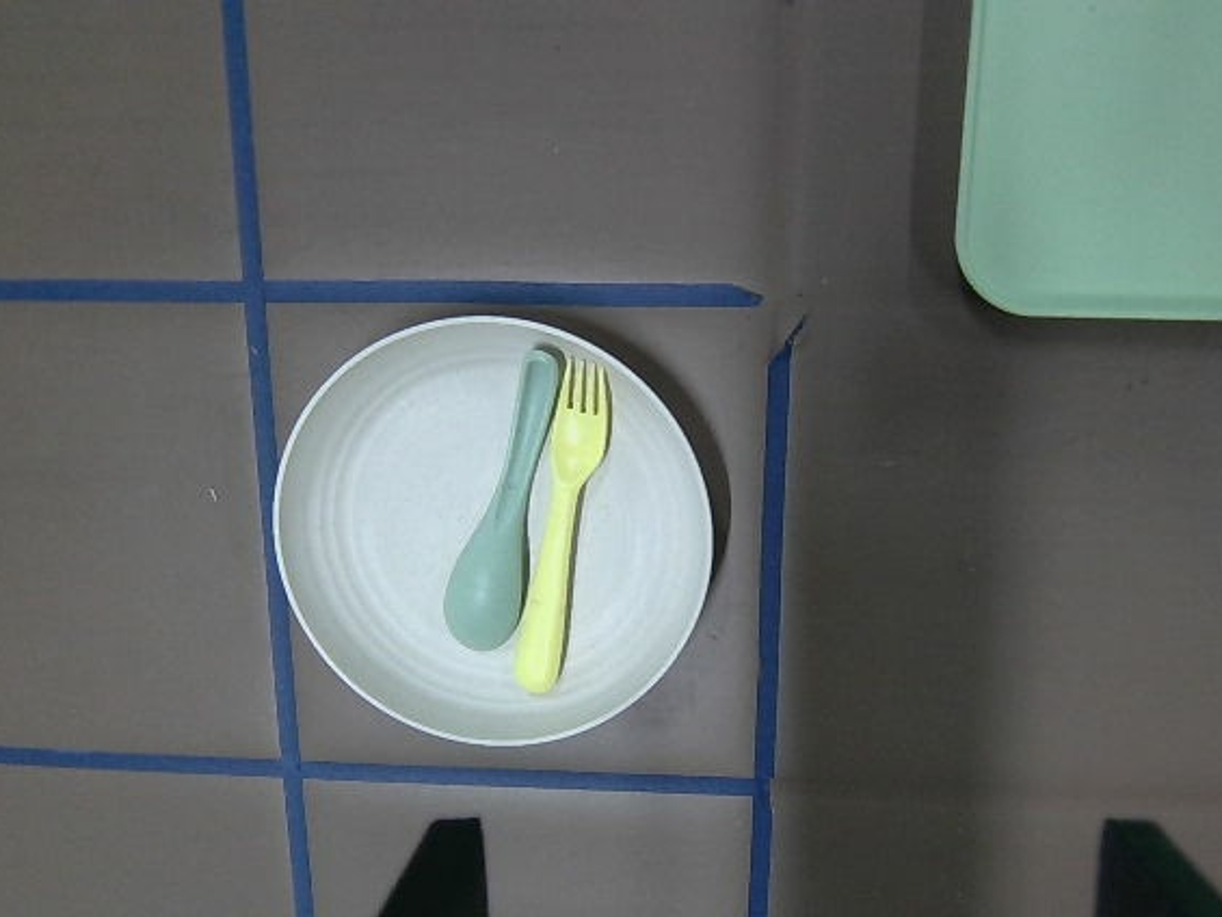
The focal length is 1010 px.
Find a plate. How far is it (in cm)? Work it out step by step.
Pixel: (394, 448)
Edges: (335, 373), (649, 687)
Size in the image = √((649 - 335)² + (687 - 373)²) = 444 px
Actual size ≈ 20.4 cm
Distance = focal length × actual size / size in the image = 1010 × 20.4 / 444 = 46.4 cm
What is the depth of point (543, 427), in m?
0.463
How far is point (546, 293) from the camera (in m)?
0.463
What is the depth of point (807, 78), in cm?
43.2
